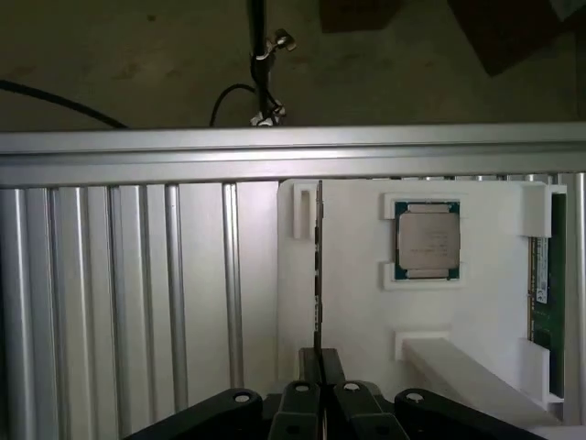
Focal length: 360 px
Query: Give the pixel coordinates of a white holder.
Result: x=357, y=302
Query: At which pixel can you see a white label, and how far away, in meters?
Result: x=540, y=280, 0.25 m
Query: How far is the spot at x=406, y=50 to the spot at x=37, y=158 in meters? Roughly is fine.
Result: 1.16
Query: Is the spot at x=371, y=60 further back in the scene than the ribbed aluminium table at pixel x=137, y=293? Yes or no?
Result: yes
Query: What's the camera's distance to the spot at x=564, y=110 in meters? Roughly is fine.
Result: 1.17
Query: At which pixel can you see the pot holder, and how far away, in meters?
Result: no pot holder in view
